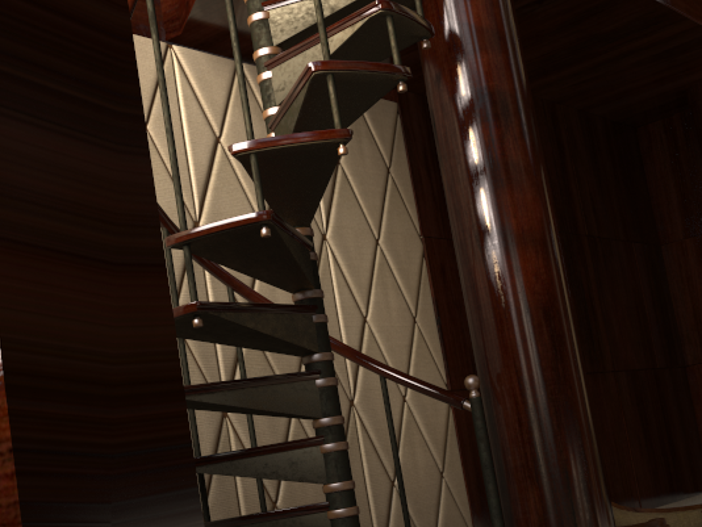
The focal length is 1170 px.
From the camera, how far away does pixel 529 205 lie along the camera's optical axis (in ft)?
10.9

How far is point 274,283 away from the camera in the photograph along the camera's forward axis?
299 cm

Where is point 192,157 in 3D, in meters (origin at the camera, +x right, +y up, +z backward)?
(-0.49, 0.33, -3.66)

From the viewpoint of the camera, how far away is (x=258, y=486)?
3324 mm

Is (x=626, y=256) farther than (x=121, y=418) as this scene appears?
Yes

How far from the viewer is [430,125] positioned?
4.78 meters

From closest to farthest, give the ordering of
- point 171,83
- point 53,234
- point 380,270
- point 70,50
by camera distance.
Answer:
point 53,234
point 70,50
point 171,83
point 380,270

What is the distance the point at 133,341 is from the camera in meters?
1.69

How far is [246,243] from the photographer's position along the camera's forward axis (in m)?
2.78

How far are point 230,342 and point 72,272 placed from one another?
1322 millimetres

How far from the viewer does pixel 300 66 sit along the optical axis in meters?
3.06

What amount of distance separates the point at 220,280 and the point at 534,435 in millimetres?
1011

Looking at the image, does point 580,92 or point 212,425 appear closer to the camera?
point 212,425

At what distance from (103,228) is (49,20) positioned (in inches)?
12.3

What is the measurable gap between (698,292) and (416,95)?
183 cm

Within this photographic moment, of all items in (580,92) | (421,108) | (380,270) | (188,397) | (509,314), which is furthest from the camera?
(580,92)

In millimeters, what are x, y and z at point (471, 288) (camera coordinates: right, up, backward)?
(347, -72, -3348)

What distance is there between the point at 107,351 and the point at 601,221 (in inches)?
153

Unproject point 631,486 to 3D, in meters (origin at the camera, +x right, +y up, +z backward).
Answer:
(1.19, -0.95, -4.86)

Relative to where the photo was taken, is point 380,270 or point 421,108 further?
point 421,108

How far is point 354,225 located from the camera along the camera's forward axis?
422 cm

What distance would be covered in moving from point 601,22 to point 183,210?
2.17 m

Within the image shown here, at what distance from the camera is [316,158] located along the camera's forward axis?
2.78 meters
